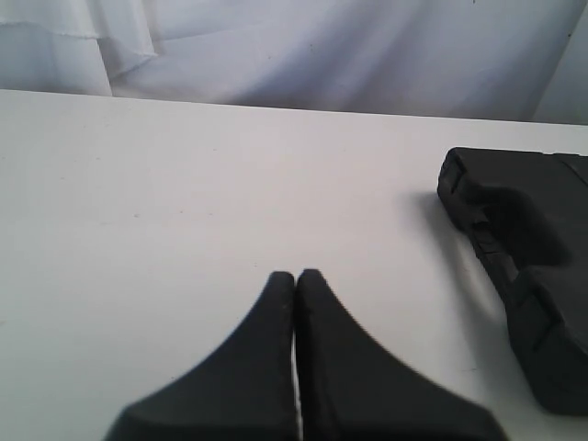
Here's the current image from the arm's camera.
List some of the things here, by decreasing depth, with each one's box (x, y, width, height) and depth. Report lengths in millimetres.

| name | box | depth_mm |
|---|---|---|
| white curtain | [0, 0, 588, 124] | 843 |
| black plastic box | [437, 148, 151, 267] | 392 |

